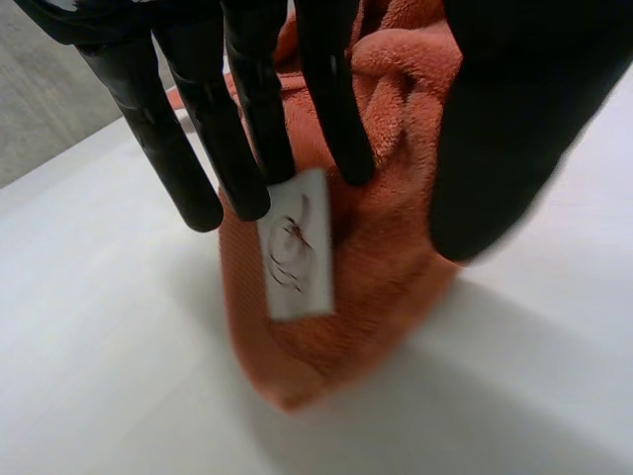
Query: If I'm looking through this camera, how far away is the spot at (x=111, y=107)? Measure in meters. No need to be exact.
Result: Approximately 0.58 m.
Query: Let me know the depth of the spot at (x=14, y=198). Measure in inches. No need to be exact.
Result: Approximately 18 in.
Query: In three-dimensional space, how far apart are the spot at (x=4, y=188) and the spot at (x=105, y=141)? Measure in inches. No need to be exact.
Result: Approximately 6 in.
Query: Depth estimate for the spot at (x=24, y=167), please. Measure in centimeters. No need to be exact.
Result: 53 cm, roughly.
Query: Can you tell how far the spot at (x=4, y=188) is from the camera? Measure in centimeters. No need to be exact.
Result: The spot at (x=4, y=188) sits about 51 cm away.
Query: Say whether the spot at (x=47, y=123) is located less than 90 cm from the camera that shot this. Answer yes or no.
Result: Yes.
